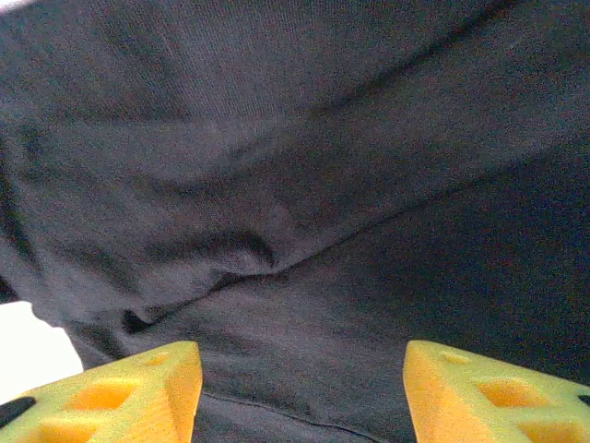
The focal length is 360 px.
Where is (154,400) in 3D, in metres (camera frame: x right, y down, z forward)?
(-0.027, 0.033, 0.067)

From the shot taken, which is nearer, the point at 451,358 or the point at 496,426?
the point at 496,426

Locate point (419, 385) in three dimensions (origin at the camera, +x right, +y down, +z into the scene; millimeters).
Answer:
(28, 37, 82)

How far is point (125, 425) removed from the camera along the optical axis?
57 millimetres

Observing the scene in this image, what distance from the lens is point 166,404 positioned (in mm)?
72

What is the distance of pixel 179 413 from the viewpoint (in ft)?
0.26

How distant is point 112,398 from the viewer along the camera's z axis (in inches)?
2.86

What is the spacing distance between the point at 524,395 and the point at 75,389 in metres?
0.09

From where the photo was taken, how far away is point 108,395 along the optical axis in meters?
0.07

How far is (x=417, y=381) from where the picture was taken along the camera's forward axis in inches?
3.32

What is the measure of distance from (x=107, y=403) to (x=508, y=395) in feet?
0.27

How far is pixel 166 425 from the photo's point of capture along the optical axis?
7.2 centimetres

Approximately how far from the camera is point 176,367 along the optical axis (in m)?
0.08

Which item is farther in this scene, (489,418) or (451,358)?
(451,358)

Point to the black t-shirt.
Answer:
[304, 204]

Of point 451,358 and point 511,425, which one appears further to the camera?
point 451,358

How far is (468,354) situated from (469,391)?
0.053 feet

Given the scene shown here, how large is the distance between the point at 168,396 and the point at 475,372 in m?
0.06
